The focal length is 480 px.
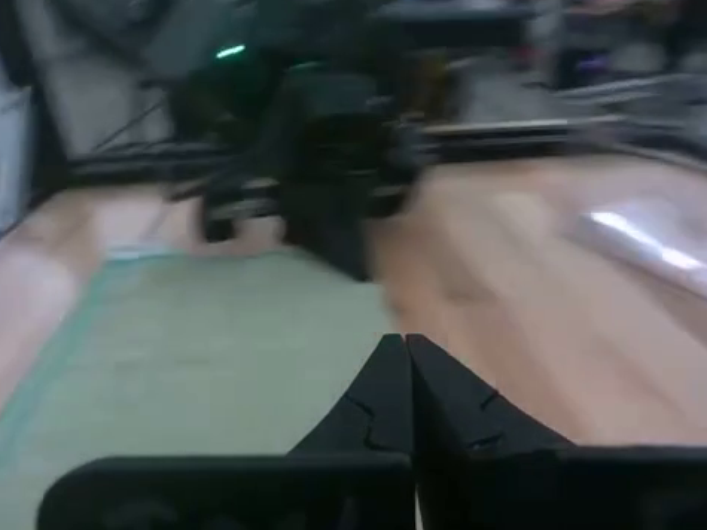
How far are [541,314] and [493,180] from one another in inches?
9.86

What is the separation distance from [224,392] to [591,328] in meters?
0.217

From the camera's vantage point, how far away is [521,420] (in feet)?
0.216

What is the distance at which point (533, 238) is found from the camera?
39.6cm

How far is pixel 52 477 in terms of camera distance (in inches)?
8.06

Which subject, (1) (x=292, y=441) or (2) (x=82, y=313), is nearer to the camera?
(1) (x=292, y=441)

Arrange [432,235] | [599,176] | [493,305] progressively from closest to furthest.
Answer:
1. [493,305]
2. [432,235]
3. [599,176]

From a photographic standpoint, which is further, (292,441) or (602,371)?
(602,371)

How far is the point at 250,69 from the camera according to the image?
0.321m

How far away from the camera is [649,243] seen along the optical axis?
1.244ft

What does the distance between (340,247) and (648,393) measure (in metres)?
0.208

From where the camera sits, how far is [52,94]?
496 millimetres

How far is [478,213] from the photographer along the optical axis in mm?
444

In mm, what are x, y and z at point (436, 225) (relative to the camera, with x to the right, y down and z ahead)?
(74, -35, 424)

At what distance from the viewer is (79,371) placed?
26.6 centimetres

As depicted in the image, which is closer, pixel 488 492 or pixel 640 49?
pixel 488 492

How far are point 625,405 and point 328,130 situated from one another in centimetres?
23.3

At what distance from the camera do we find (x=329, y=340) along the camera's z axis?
285 millimetres

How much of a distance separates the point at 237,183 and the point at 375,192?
100 mm

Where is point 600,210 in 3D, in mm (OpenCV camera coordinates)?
(228, -50, 440)

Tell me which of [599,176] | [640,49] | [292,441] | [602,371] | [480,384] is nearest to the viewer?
[480,384]

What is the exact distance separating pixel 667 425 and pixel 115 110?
603mm

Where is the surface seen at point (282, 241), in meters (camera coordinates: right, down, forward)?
(-0.058, -0.019, 0.393)
